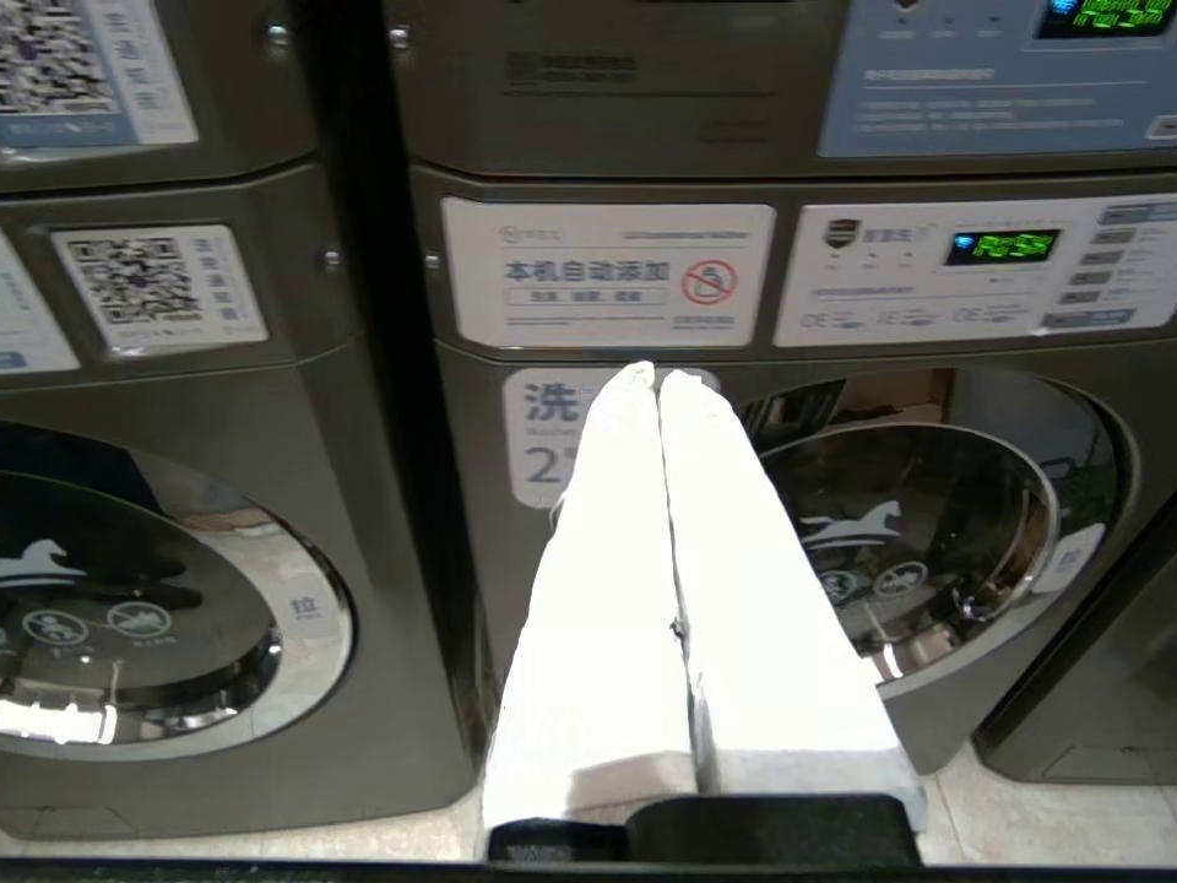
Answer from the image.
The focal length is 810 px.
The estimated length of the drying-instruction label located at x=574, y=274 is 19.2 centimetres.
